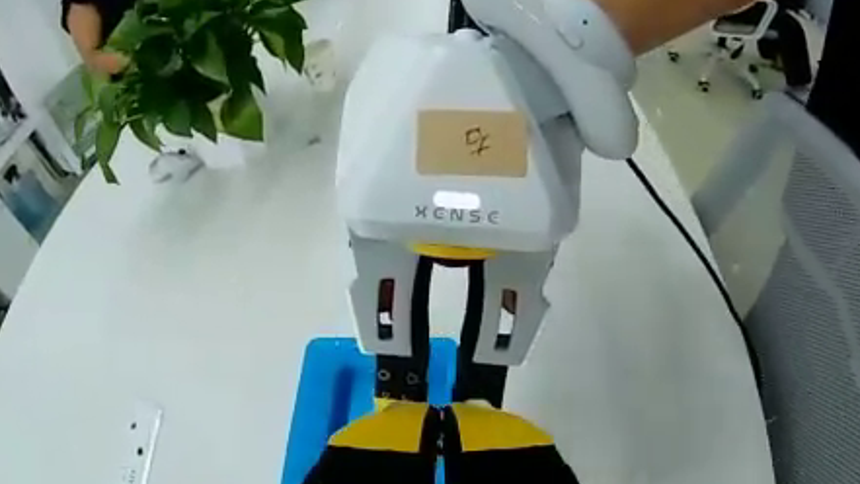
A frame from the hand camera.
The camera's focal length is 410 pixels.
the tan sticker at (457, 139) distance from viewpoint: 9.4 centimeters
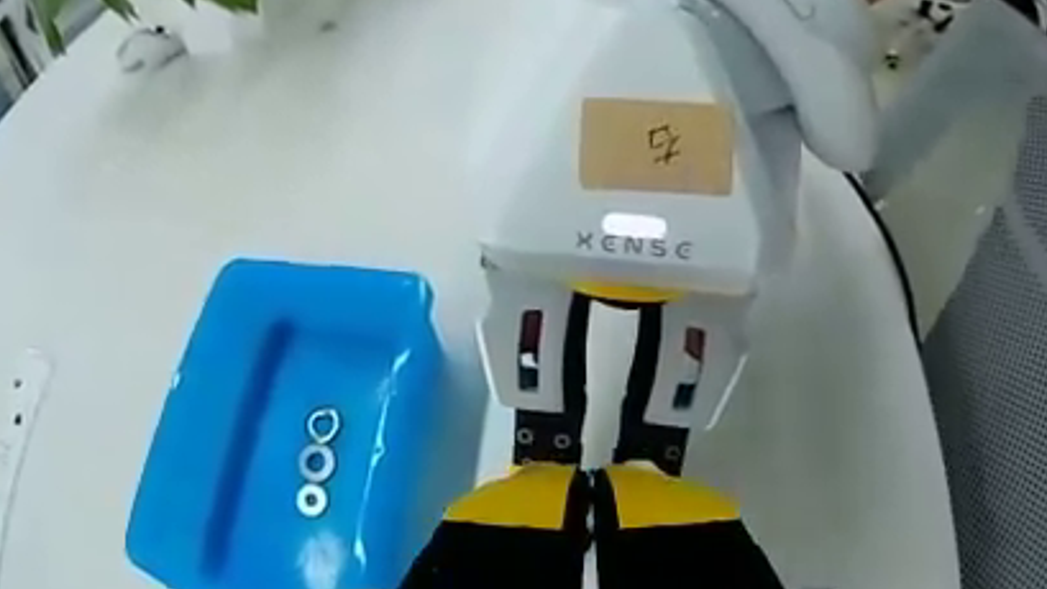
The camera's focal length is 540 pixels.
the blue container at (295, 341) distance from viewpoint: 26.2 centimeters
